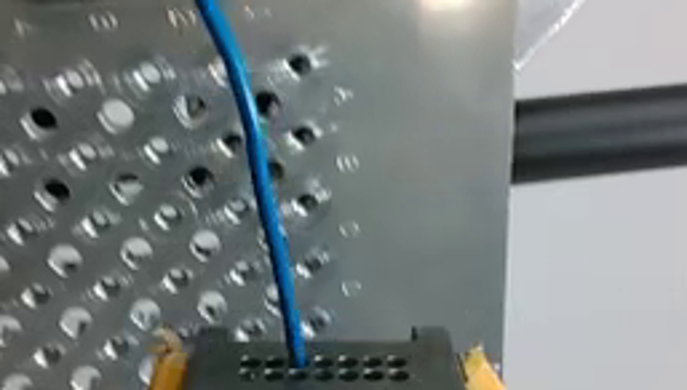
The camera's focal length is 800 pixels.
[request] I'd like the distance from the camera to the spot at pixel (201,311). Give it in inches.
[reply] Around 9.3 in.
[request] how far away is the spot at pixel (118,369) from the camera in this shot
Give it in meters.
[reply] Looks like 0.237 m.
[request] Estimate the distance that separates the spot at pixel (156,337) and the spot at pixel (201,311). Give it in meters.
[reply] Roughly 0.016 m.
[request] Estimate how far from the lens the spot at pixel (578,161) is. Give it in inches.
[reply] About 10.9 in from the camera.
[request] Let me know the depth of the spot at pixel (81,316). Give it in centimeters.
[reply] Depth: 23.1 cm.
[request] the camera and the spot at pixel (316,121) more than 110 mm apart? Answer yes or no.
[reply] Yes.
